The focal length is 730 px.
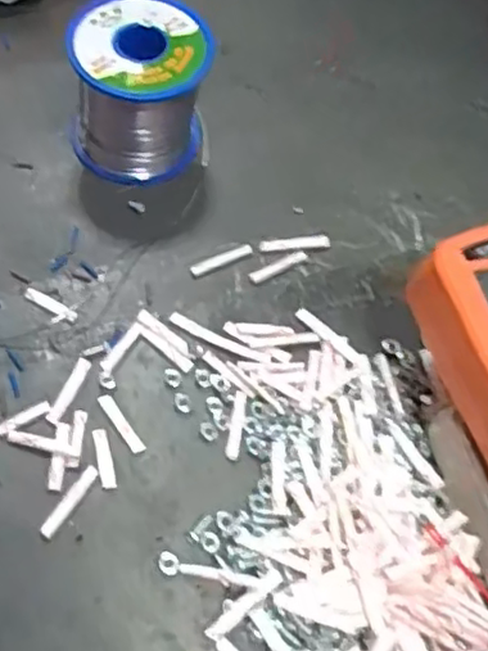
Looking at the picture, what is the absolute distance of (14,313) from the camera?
316 mm

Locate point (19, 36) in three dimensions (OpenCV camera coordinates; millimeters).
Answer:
(-125, -162, 389)

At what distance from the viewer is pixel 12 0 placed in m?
0.388

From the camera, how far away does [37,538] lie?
0.276 metres

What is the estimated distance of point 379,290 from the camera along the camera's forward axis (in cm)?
35.4

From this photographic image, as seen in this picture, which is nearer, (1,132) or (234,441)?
(234,441)

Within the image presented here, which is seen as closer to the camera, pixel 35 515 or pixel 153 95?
pixel 35 515

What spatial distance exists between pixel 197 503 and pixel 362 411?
0.259 ft

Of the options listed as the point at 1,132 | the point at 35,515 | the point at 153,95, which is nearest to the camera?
the point at 35,515

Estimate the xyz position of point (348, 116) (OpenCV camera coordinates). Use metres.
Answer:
(0.056, -0.115, 0.402)

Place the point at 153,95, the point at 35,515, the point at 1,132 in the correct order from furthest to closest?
the point at 1,132 → the point at 153,95 → the point at 35,515

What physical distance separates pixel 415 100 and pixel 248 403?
0.212 m

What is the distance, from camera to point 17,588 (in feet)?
0.880

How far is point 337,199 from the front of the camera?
378 mm

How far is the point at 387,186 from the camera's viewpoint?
388mm

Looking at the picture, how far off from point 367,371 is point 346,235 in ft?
0.247

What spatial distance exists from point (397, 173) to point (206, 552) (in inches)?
8.63

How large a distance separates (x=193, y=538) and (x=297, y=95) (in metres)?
0.242

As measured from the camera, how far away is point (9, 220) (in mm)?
339

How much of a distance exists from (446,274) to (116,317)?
0.140 m

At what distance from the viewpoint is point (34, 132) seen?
0.365 metres

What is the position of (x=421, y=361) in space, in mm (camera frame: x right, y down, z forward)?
(77, 15, 338)
